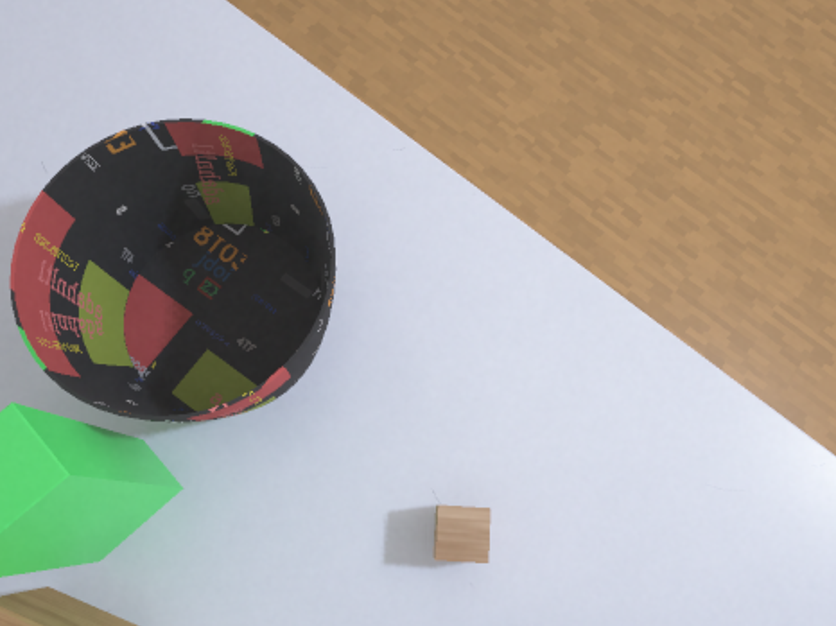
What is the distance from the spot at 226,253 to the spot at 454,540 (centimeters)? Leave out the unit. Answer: 21
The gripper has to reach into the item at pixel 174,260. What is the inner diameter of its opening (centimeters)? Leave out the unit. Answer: 14
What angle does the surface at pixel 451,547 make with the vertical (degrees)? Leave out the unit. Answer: 90
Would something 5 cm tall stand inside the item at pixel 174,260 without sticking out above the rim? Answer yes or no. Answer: Yes.
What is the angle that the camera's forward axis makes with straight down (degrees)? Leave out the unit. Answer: 16
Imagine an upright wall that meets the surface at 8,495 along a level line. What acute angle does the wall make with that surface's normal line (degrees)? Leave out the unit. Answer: 0
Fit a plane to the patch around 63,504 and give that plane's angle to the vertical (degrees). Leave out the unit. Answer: 0
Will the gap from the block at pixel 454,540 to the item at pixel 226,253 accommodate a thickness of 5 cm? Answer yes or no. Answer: Yes.
